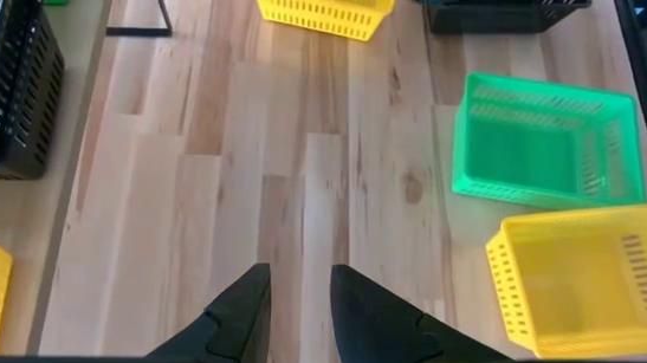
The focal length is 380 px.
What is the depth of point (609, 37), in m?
0.442
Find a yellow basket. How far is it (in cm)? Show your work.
Location: (347, 18)
Opposite edges: (271, 20), (381, 20)
Size in pixels = 381 - 271 = 110 px
Physical size ≈ 12.5 cm
Distance from the camera = focal length * physical size / size in pixels = 380 * 12.5 / 110 = 43.2 cm
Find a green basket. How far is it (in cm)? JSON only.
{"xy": [547, 146], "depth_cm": 39.8}
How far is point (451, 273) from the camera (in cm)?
36.5
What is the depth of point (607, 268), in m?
0.360
